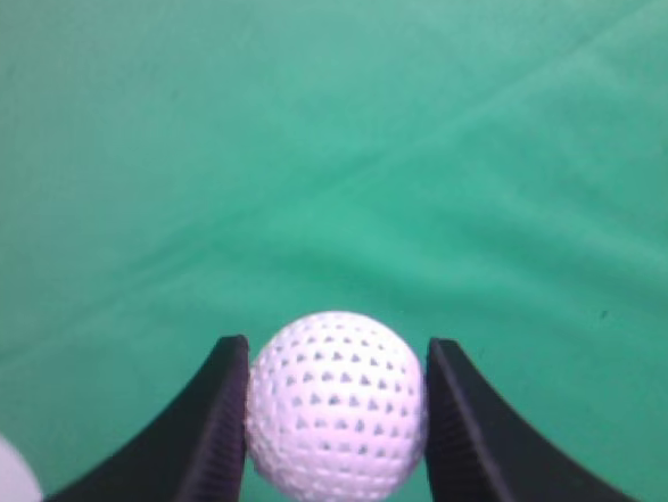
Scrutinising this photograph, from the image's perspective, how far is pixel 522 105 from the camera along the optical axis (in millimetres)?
234

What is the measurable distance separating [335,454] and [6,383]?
0.667 feet

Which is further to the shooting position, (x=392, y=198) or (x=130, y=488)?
(x=392, y=198)

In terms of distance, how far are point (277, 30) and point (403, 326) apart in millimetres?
136

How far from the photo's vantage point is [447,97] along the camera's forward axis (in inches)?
9.22

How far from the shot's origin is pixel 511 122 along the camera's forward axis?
9.22 inches

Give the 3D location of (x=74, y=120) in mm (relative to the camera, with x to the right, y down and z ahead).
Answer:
(-110, -56, 238)

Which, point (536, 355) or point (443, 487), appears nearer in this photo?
point (443, 487)

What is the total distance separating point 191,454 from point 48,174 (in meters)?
0.202

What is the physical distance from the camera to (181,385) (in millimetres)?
244

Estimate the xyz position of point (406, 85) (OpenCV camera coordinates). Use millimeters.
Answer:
(31, -69, 234)

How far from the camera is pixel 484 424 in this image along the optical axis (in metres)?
0.086

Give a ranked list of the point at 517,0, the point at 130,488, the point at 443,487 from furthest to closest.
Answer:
the point at 517,0, the point at 443,487, the point at 130,488

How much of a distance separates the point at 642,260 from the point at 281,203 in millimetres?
153

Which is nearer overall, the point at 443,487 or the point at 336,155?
the point at 443,487

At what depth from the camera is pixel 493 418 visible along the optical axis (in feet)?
0.290

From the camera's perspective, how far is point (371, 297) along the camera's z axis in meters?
0.240

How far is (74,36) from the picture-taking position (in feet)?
0.773

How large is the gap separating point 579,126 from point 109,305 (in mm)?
212

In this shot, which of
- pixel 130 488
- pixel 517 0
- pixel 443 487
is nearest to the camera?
pixel 130 488

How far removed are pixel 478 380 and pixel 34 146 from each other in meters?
0.217

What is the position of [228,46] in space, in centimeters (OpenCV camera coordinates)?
(-4.5, -8.6, 23.5)

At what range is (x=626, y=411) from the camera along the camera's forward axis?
0.790 ft
